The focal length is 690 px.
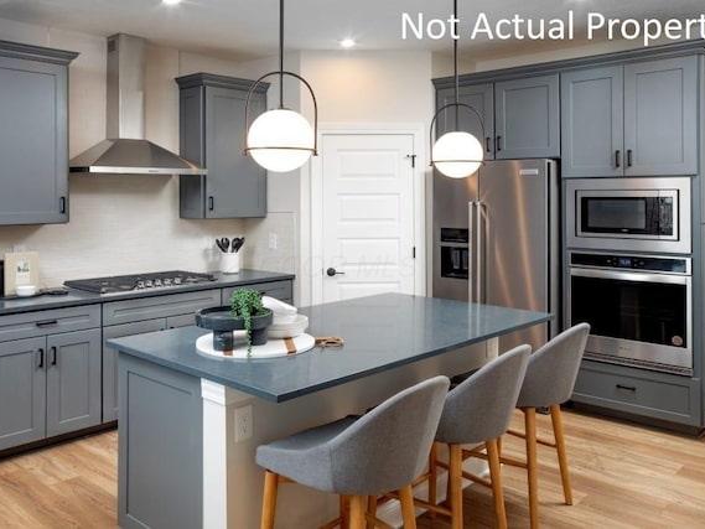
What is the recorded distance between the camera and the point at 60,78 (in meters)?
4.21

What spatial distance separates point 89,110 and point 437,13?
7.98ft

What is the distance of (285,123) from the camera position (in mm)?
2562

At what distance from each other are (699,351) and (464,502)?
6.22ft

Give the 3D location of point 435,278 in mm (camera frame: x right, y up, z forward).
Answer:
(634, -104, 5320)

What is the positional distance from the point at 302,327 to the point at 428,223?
8.68ft

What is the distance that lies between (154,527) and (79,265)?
8.19 ft

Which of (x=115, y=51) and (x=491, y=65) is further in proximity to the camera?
(x=491, y=65)

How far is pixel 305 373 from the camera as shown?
241 centimetres

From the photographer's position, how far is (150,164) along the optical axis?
4639 millimetres

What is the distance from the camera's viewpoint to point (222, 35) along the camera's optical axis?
484 centimetres

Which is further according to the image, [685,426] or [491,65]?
[491,65]

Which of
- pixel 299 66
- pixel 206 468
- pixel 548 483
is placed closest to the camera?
pixel 206 468

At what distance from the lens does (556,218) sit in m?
4.78

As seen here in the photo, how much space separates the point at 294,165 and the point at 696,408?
3.09 meters

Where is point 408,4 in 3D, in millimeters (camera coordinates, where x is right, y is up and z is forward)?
(332, 1553, 4149)

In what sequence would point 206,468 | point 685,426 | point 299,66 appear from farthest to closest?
point 299,66, point 685,426, point 206,468

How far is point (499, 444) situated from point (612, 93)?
8.21 feet

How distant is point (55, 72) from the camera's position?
4183mm

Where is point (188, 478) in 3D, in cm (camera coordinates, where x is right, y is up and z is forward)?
(-61, -80, 257)

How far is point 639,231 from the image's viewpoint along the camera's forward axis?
442cm

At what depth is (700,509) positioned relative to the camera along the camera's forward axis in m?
3.37
